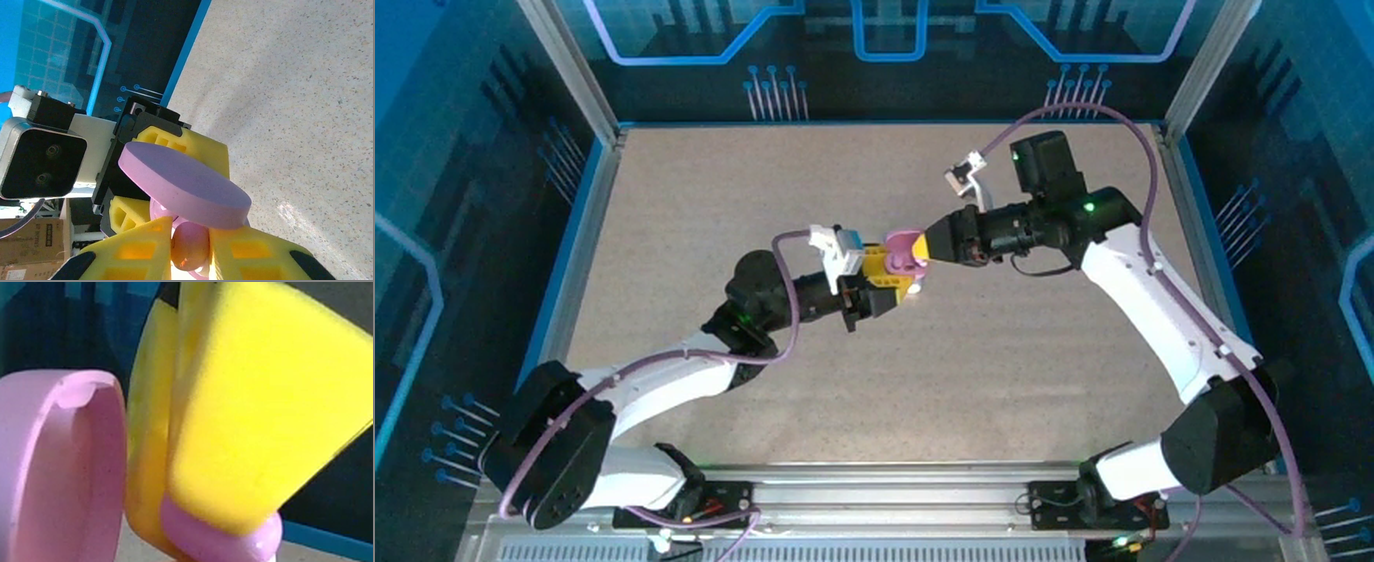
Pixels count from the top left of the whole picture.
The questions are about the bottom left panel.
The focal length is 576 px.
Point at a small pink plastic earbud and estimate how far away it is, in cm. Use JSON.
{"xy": [226, 547], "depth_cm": 8.9}
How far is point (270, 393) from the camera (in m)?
0.083
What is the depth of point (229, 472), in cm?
8.5
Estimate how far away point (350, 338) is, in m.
0.081
